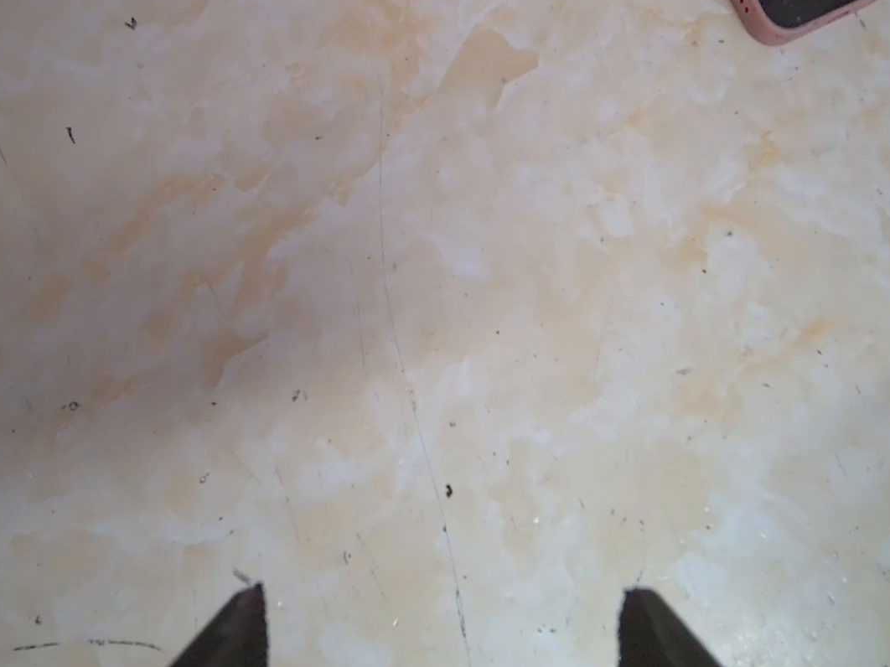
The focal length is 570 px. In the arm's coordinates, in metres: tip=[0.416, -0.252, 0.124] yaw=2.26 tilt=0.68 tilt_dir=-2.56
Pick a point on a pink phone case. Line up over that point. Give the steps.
Pink phone case: pixel (764, 30)
Going straight down, the gripper lands at: (412, 524)
Gap right in the image ≈ 0.150 m
Gap up in the image ≈ 0.185 m
Image right, in the arm's axes = (cos(yaw), sin(yaw)) = (cos(2.26), sin(2.26)) = (-0.636, 0.772)
Image up, in the arm's axes = (-sin(yaw), cos(yaw)) = (-0.772, -0.636)
Move = gap right × image right + gap up × image up = 0.150 × (-0.636, 0.772) + 0.185 × (-0.772, -0.636) = (-0.238, -0.002) m
New position = tip + move = (0.416, -0.252) + (-0.238, -0.002) = (0.178, -0.254) m
Length of the move = √((-0.238)² + (-0.002)²) = 0.238 m
Lined up already (within 0.02 m)? 0.238 ≥ 0.02, so no
